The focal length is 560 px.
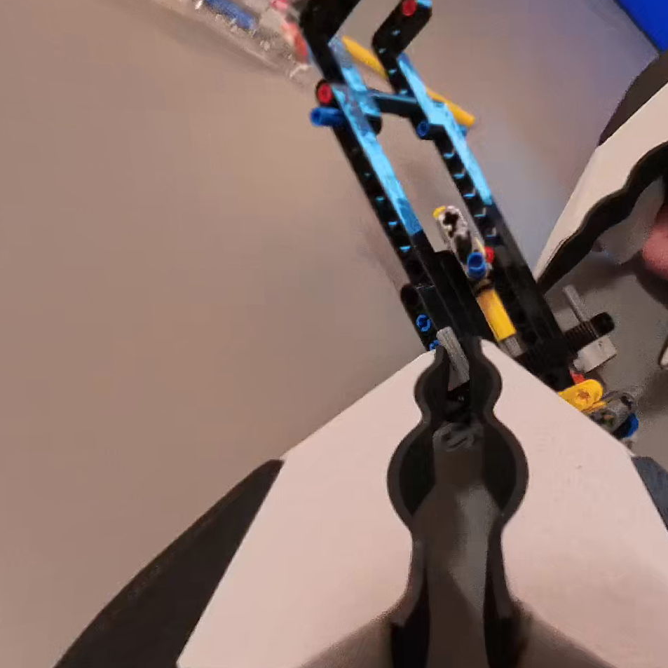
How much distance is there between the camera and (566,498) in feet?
0.26

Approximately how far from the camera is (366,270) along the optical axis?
217 millimetres

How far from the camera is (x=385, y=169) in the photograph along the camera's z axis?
170mm

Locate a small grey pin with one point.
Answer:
(453, 352)

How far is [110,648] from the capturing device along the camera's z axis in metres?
0.07

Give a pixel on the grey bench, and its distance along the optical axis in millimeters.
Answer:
(3, 319), 175 millimeters

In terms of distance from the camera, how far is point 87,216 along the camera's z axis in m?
0.20

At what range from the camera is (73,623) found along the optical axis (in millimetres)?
135
